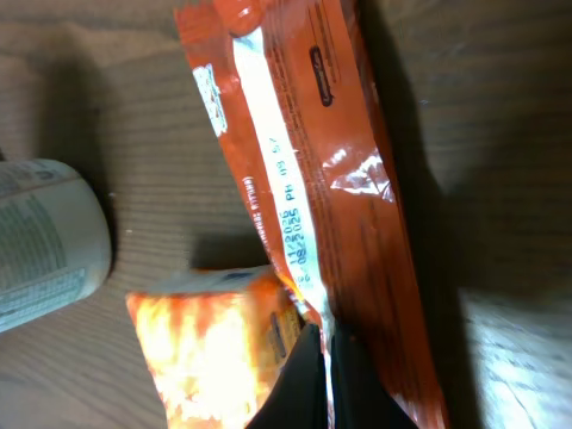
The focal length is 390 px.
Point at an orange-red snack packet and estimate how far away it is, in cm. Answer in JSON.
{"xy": [273, 49], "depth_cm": 9.2}
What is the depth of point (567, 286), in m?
0.09
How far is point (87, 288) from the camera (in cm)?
16.7
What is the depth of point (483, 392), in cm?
10.4
